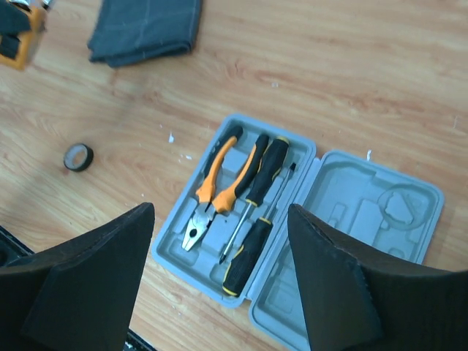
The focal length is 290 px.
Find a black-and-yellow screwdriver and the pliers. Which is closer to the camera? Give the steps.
Black-and-yellow screwdriver: pixel (243, 263), depth ≈ 29.1 cm
Pliers: pixel (210, 206), depth ≈ 32.5 cm
Depths: 29.1 < 32.5
Answer: black-and-yellow screwdriver
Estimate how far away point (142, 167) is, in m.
0.392
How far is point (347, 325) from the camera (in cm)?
7.4
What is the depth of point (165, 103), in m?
0.419
